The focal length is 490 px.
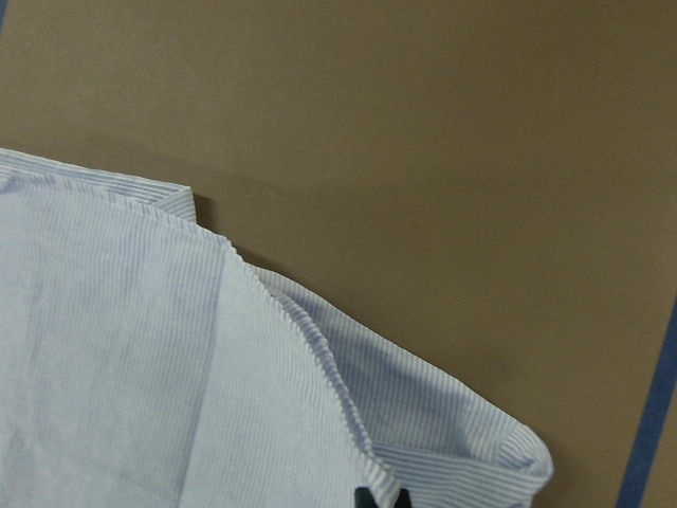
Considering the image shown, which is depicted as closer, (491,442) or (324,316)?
(491,442)

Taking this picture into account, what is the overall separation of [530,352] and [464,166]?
9.4 centimetres

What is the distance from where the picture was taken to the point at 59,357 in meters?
0.269

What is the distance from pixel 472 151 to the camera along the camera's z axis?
0.775 ft

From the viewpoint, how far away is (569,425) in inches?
8.88

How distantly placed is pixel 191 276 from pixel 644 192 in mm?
220

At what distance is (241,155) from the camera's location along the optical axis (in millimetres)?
257

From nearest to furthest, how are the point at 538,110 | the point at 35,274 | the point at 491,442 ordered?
the point at 491,442, the point at 538,110, the point at 35,274

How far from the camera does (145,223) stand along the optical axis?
256mm

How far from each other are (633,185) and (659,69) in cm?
5.4

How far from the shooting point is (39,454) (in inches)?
10.64

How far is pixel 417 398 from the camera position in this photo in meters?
0.223

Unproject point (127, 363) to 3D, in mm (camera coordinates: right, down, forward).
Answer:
(-112, 59, 259)

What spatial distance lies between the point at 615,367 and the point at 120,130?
0.278 meters

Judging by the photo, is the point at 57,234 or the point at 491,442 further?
the point at 57,234

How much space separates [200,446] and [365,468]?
0.130 m

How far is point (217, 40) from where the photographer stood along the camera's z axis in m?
0.261

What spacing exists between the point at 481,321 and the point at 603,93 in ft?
0.393

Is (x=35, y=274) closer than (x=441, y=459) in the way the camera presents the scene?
No

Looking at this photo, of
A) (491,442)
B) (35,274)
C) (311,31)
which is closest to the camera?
(491,442)

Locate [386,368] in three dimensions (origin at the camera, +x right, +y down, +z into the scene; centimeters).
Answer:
(2.2, 5.4, 22.9)

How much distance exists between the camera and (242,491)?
0.234 metres

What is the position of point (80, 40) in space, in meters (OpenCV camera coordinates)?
(-0.146, -0.120, 0.275)
